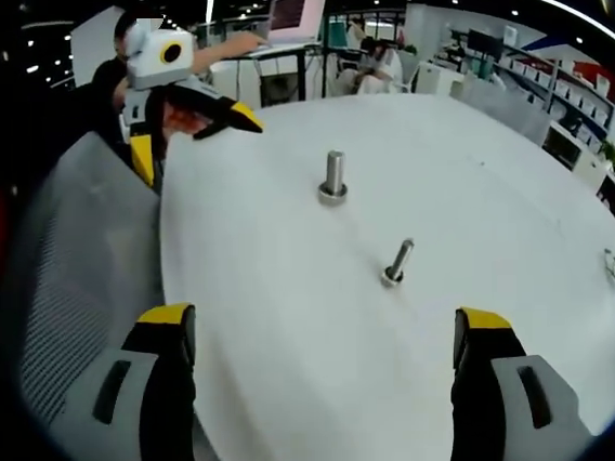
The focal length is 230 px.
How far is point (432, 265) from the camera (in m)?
0.22
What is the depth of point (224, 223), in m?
0.27
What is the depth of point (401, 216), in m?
0.28
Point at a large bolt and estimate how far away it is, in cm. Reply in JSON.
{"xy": [332, 189], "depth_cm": 28.1}
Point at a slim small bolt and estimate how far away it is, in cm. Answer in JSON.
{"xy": [392, 275], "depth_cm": 20.0}
